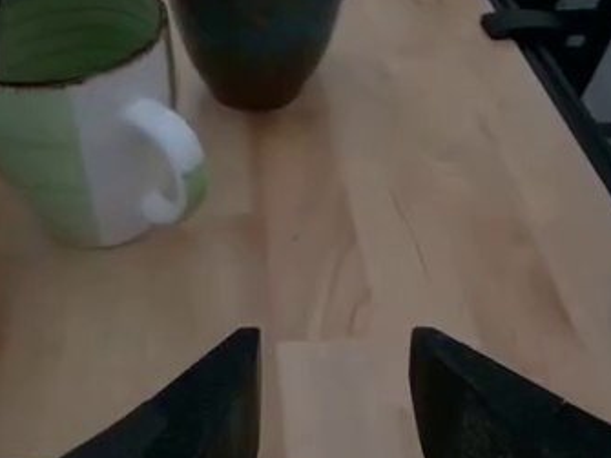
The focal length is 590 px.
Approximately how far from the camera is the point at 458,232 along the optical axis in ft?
1.031

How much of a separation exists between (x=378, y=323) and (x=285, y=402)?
0.059 m

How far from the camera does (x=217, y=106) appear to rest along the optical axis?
0.370 m

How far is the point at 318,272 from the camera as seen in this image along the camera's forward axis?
0.949ft

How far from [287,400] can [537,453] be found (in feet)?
0.620

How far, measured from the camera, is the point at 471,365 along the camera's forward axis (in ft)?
0.287

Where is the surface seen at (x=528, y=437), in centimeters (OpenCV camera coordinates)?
(2.5, 2.3, 6.6)

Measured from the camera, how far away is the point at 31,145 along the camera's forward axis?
0.222m

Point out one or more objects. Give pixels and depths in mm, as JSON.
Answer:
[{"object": "green mug", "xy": [77, 97], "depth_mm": 210}]

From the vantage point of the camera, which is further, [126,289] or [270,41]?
[270,41]

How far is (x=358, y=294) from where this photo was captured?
28.3 centimetres

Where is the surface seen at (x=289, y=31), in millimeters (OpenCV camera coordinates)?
(-9, -103, 314)

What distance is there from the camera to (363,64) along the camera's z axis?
413mm

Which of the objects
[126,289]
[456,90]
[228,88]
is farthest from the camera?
[456,90]

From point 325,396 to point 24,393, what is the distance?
12.4 cm

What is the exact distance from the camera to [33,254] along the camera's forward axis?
0.930ft

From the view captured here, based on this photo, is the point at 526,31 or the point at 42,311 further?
the point at 526,31
